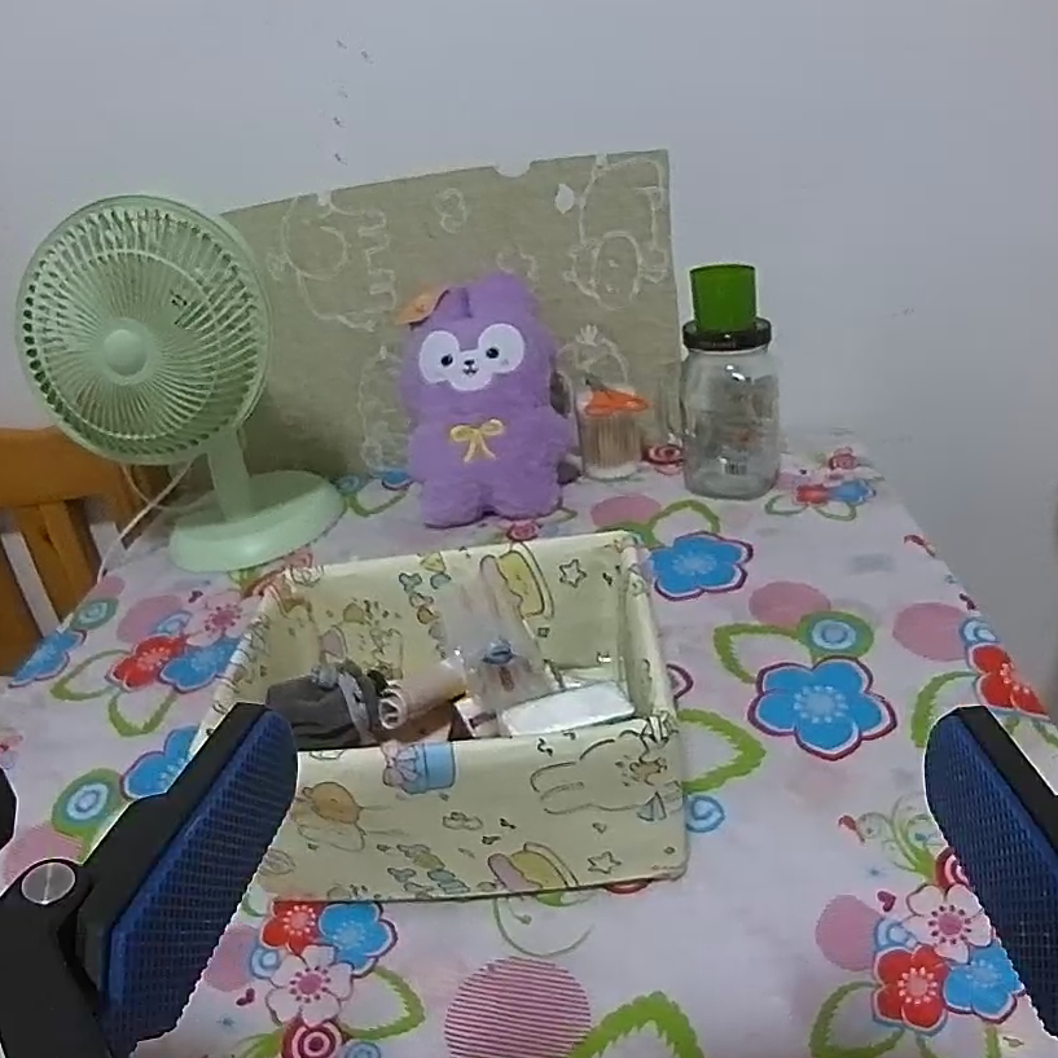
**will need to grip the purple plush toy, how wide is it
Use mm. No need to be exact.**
Roughly 125 mm

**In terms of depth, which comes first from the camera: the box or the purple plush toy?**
The box

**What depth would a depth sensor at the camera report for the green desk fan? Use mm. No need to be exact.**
Roughly 489 mm

